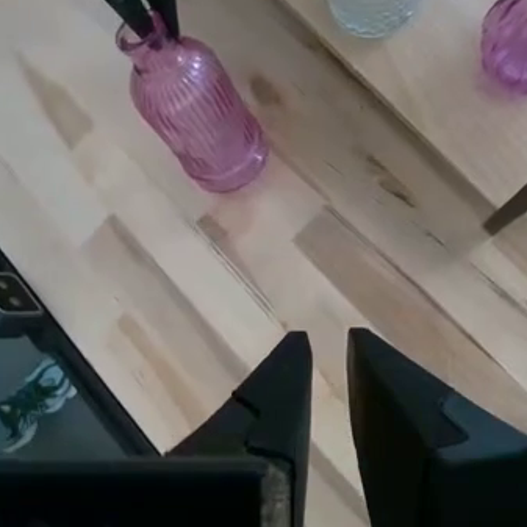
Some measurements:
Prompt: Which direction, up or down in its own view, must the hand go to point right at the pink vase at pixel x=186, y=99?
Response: Move the hand up.

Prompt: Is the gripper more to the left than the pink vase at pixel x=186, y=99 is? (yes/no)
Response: no

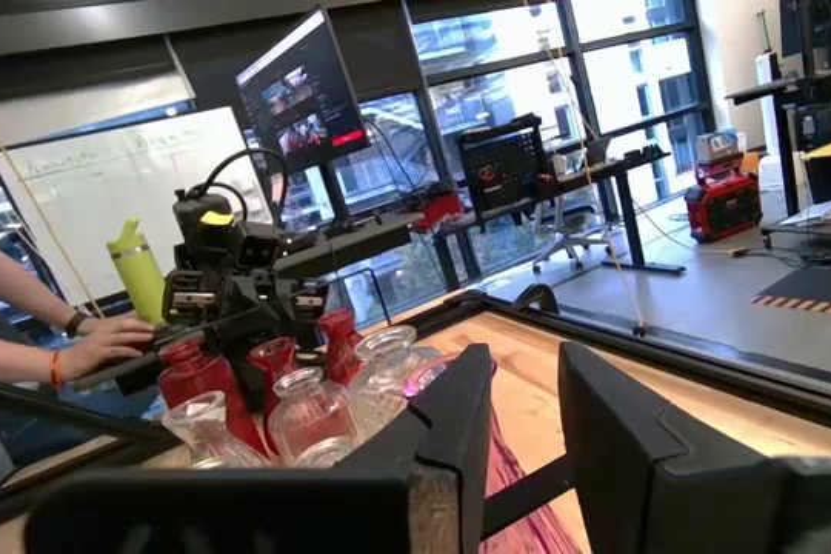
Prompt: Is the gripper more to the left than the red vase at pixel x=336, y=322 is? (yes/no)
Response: no

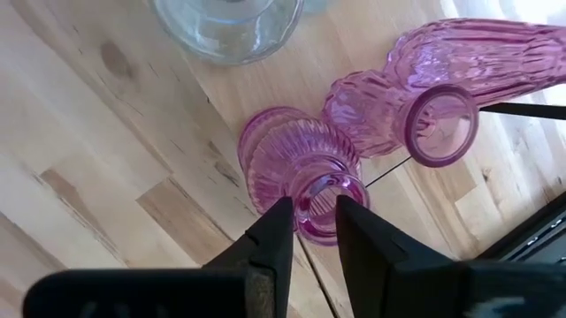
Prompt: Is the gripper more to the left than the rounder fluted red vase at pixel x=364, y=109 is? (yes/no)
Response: yes

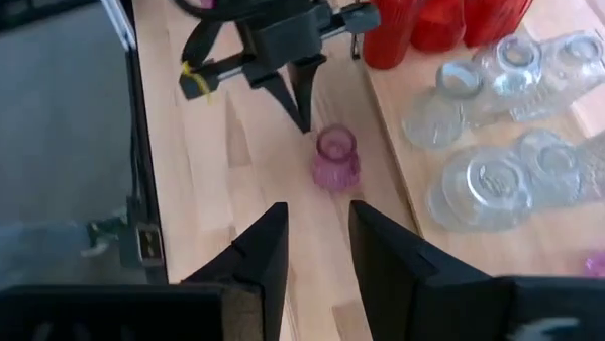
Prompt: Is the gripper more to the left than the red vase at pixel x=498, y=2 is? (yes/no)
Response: yes

